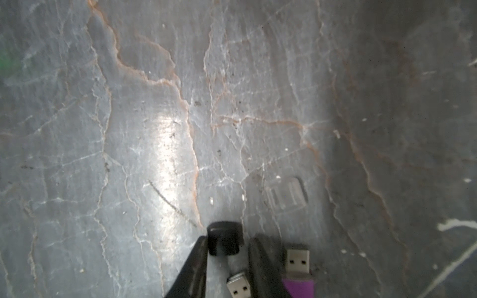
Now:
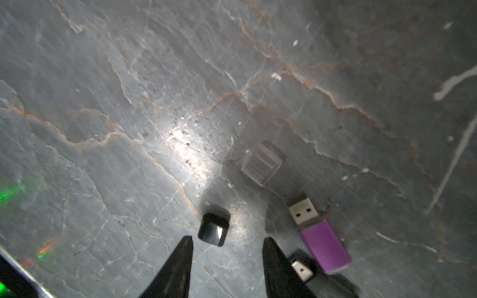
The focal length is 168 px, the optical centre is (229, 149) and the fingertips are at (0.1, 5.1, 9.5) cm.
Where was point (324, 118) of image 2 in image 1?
[354, 190]
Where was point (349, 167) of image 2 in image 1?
[352, 244]
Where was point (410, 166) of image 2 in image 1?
[397, 272]
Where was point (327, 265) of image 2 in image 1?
out of view
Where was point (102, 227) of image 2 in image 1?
[82, 158]
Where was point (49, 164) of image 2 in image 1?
[78, 63]
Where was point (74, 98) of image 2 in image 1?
[155, 30]
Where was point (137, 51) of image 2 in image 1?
[240, 37]
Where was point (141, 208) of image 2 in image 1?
[141, 165]
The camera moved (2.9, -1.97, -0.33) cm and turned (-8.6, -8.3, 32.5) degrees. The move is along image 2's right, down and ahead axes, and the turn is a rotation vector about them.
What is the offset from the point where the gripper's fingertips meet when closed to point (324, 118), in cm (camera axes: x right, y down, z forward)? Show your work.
Same point in image 1: (354, 190)
Lens distortion: small
Without the rotation = (354, 190) rotated by (8.6, 8.3, -32.5) degrees = (392, 78)
Parallax in x = 392 - 324 = 68 px
Pixels from centre = 392 - 229 = 163 px
Depth = (focal length * move right - pixels from centre * move ahead) / parallax = (168 * 2.9 - 163 * (-0.33)) / 68 = (487.2 - (-53.79)) / 68 = 540.99 / 68 = 8.0 cm
Right of the camera = (x - centre x) * depth / focal length = (324 - 229) * 8.0 / 168 = 4.5 cm
Down from the camera = (y - centre y) * depth / focal length = (118 - 149) * 8.0 / 168 = -1.5 cm
Offset = (right, down, depth) - fingertips = (4.5, -1.5, 8.0) - (0.1, 5.1, 9.5) = (4.4, -6.6, -1.5) cm
Between the fingers? no
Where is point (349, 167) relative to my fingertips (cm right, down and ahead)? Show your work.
Same point in image 1: (352, 244)
Lens distortion: small
Without the rotation = (352, 244) rotated by (8.6, 8.3, -32.5) degrees = (417, 132)
Parallax in x = 417 - 349 = 68 px
Pixels from centre = 417 - 229 = 188 px
Depth = (focal length * move right - pixels from centre * move ahead) / parallax = (168 * 2.9 - 188 * (-0.33)) / 68 = (487.2 - (-62.04)) / 68 = 549.24 / 68 = 8.1 cm
Right of the camera = (x - centre x) * depth / focal length = (349 - 229) * 8.1 / 168 = 5.8 cm
Down from the camera = (y - centre y) * depth / focal length = (167 - 149) * 8.1 / 168 = 0.9 cm
Offset = (right, down, depth) - fingertips = (5.8, 0.9, 8.1) - (0.1, 5.1, 9.5) = (5.7, -4.2, -1.4) cm
Between the fingers? no
